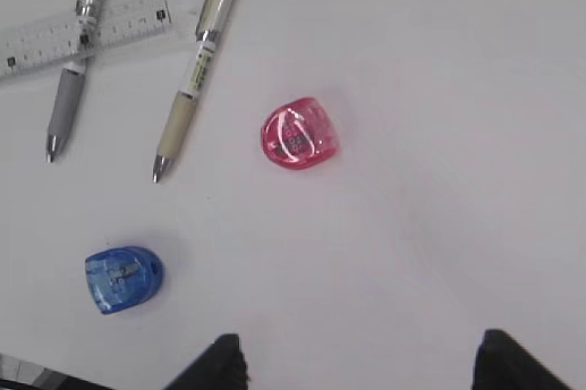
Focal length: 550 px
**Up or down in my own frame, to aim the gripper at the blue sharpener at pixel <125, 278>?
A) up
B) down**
B

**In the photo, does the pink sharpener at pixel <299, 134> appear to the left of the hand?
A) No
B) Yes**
B

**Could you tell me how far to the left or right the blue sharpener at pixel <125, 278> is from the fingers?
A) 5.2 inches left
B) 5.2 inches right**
A

